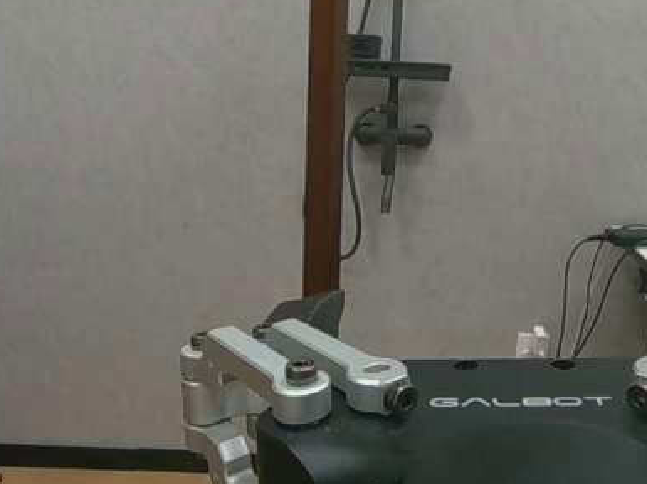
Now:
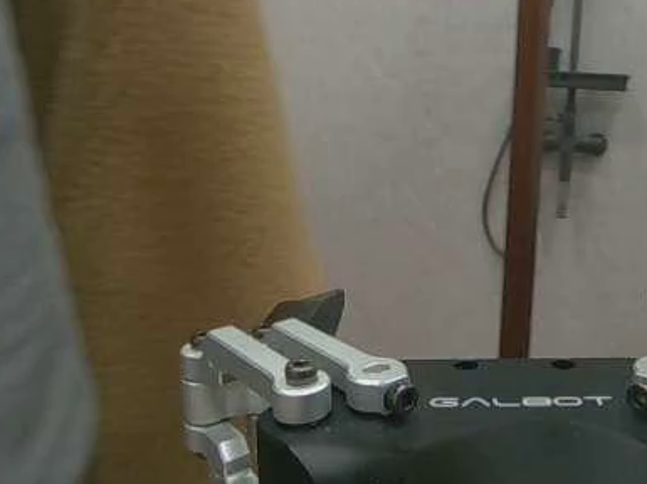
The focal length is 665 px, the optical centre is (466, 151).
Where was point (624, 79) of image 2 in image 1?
[447, 69]
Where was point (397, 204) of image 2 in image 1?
[208, 205]
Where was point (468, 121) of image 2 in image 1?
[285, 114]
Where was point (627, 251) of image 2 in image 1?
[455, 243]
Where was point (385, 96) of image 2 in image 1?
[191, 87]
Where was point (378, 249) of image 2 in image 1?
[189, 255]
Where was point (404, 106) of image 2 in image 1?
[213, 98]
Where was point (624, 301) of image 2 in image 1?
[453, 295]
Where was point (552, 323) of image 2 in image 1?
[380, 322]
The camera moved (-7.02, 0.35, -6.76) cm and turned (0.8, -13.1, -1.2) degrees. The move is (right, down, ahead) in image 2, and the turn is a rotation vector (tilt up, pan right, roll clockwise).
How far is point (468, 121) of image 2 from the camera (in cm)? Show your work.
In image 1: (285, 114)
Lens distortion: small
Corrected for the turn = (285, 114) rotated by (-0.8, 13.1, 1.2) degrees = (442, 122)
Shift in x = 442 - 468 = -26 px
Pixels from centre = 442 - 466 = -24 px
Depth = (focal length * move right - pixels from centre * move ahead) / shift = (665 * (-7.02) - (-24) * (-6.76)) / (-26) = (-4668.3 - 162.24) / (-26) = -4830.54 / (-26) = 185.8 cm
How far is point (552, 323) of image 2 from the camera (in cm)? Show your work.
In image 1: (380, 322)
Lens distortion: small
Corrected for the turn = (380, 322) rotated by (-0.8, 13.1, 1.2) degrees = (529, 331)
Shift in x = 529 - 552 = -23 px
Pixels from centre = 529 - 466 = 63 px
Depth = (focal length * move right - pixels from centre * move ahead) / shift = (665 * (-7.02) - 63 * (-6.76)) / (-23) = (-4668.3 - (-425.88)) / (-23) = -4242.42 / (-23) = 184.5 cm
